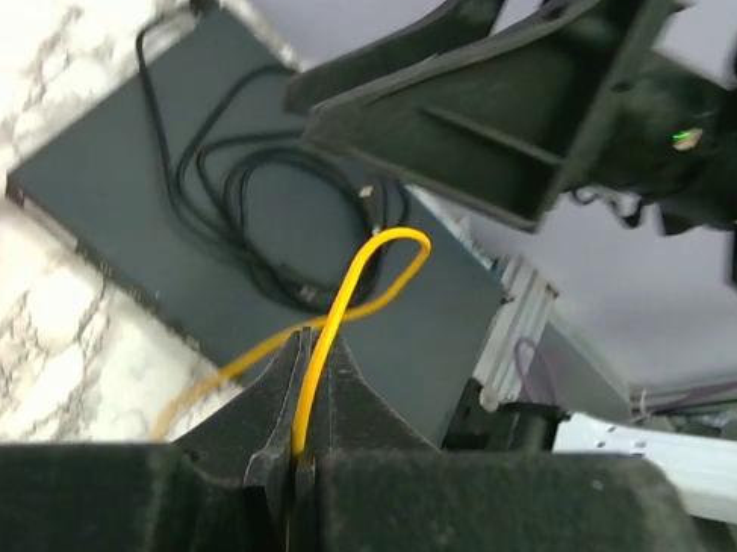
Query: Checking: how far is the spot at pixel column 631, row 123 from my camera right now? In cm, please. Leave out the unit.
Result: 22.4
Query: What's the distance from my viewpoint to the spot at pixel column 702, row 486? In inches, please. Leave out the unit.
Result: 17.6
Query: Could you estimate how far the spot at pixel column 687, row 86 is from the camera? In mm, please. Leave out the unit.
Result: 229
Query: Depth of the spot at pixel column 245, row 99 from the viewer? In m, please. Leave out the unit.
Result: 0.571
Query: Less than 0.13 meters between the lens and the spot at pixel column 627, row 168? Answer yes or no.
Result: no
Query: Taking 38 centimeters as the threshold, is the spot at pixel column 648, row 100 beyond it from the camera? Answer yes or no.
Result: no
